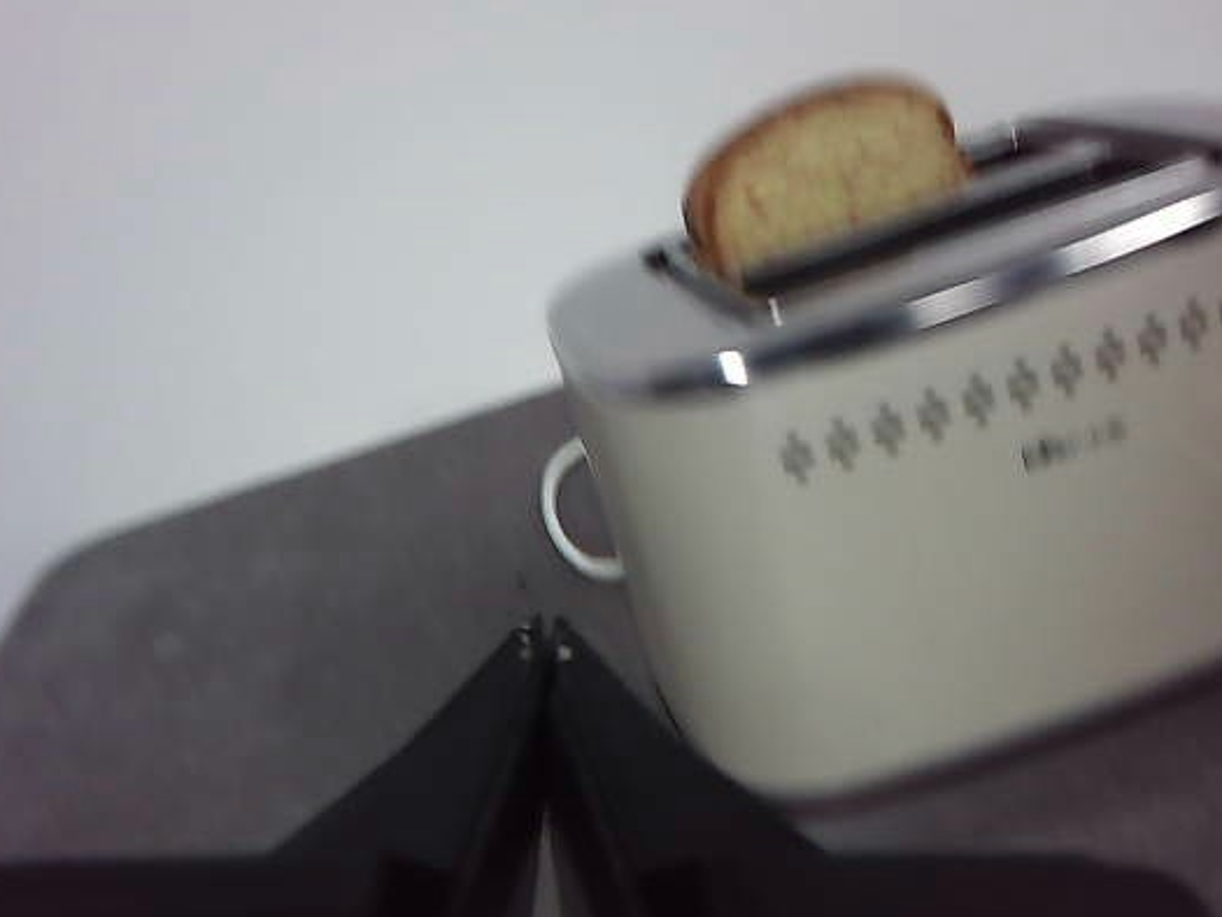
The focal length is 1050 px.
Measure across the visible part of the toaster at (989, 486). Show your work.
Physical size ≈ 17.7 cm
Endpoints: (906, 214), (1061, 722)
Size in pixels = √((1061 − 906)² + (722 − 214)²) = 531 px
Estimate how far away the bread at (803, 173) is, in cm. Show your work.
Physical size ≈ 9.8 cm
Endpoints: (687, 223), (946, 114)
Size in pixels = √((946 − 687)² + (223 − 114)²) = 281 px
Depth = focal length × physical size / size in pixels = 1050 × 9.8 / 281 = 36.6 cm
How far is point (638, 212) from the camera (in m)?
0.80
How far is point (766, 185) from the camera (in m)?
0.37
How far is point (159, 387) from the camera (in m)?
0.78
